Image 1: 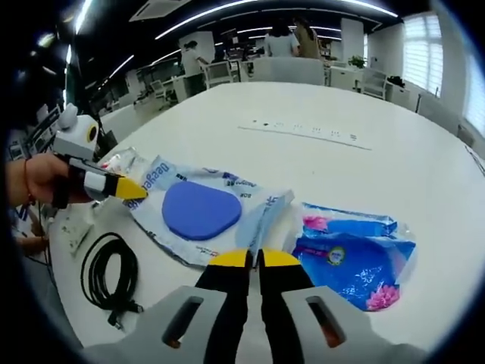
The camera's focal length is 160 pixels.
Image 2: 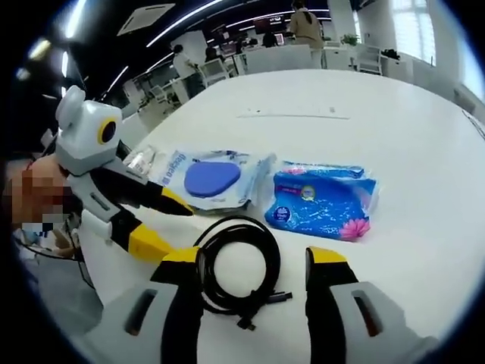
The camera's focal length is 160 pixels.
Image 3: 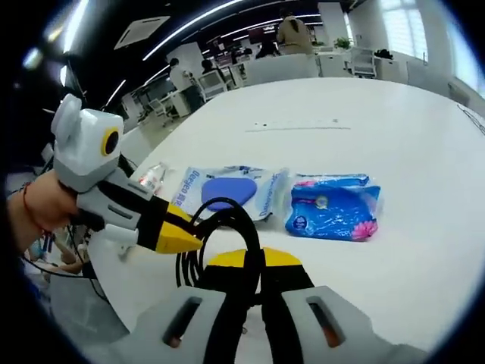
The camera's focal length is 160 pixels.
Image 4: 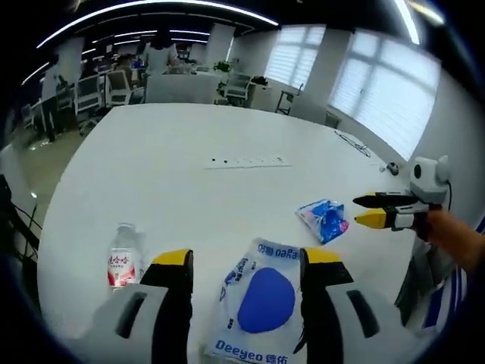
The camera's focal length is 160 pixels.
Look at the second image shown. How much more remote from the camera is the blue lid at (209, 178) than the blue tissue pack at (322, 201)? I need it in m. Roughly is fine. 0.08 m
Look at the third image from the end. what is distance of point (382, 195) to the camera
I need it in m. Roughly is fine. 0.17 m
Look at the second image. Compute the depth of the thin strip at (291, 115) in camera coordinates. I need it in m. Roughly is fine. 0.36 m
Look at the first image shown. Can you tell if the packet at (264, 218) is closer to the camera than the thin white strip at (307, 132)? yep
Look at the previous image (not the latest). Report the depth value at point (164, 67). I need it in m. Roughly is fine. 3.83 m
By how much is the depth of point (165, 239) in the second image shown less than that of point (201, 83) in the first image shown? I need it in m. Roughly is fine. 2.77 m
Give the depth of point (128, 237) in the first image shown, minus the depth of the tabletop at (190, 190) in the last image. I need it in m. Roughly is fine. -0.16 m
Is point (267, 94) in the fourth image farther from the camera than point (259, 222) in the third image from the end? yep
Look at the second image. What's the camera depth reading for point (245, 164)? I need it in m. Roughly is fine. 0.26 m
